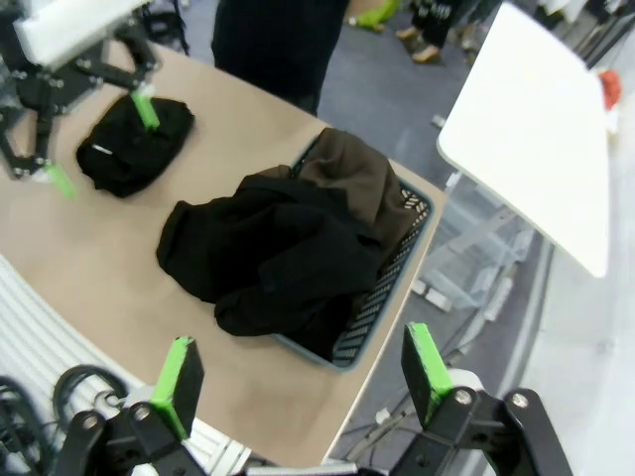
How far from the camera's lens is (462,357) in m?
1.548

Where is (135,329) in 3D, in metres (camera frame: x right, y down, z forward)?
(-0.288, 0.137, 0.514)

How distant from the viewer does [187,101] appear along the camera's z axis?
2.240 feet

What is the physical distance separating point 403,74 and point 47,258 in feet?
7.286

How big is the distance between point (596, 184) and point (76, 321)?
1375 mm

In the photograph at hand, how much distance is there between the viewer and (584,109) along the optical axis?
1.042m

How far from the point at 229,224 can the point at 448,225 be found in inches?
58.74

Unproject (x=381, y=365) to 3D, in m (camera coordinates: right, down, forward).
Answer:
(0.284, 0.534, 1.505)

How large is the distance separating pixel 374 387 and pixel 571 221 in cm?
104.7

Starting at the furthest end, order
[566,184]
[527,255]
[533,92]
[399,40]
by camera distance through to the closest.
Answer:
[399,40]
[527,255]
[533,92]
[566,184]

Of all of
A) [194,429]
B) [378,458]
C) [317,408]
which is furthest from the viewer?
[378,458]

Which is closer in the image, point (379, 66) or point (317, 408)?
point (317, 408)

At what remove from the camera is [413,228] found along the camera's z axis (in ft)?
1.763

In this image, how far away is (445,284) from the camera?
1.556 m

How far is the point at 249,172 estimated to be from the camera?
2.129 ft

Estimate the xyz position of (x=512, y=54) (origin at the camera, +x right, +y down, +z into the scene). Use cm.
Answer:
(70.8, -68.5, 104.4)

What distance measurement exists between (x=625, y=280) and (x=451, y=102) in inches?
60.13

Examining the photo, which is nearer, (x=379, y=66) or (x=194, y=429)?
(x=194, y=429)

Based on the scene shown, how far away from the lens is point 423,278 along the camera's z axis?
1.642 metres

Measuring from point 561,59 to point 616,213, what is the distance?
823 mm

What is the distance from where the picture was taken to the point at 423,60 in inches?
86.46

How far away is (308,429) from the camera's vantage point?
20.06 inches

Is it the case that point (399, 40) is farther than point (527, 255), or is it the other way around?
point (399, 40)
